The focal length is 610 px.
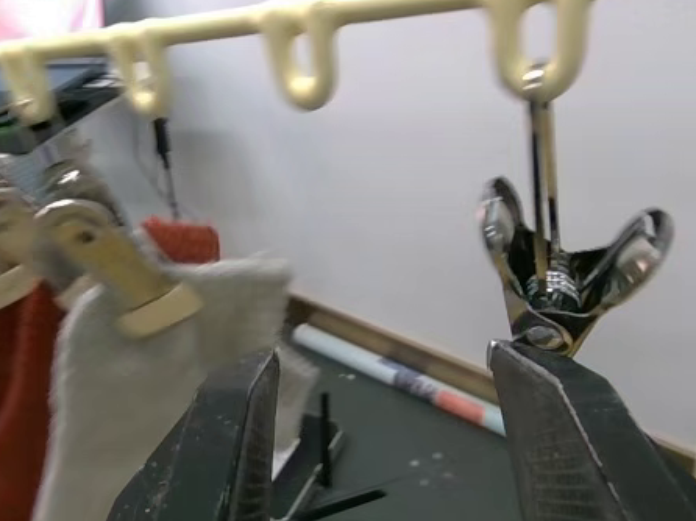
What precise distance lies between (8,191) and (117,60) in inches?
3.01

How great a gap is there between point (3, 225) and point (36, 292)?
0.028 metres

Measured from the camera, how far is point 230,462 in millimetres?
67

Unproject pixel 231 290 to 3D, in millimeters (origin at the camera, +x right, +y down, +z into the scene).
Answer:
(-34, 9, 179)

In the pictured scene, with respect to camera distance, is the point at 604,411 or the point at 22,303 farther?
the point at 22,303

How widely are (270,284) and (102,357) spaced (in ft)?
0.172

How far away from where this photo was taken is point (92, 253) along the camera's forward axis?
0.153 metres

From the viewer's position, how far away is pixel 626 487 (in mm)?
62

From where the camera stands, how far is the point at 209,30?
0.114 m

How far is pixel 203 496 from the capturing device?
0.063 m

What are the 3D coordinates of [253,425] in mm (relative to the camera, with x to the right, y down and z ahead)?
(-12, 21, 76)

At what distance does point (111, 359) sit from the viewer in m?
0.168

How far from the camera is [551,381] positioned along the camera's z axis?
3.15 inches

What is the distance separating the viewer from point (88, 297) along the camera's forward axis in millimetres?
162

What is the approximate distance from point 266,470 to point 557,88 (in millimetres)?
72

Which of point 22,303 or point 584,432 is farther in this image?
point 22,303

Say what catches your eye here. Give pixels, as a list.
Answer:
- free clips [554,275]
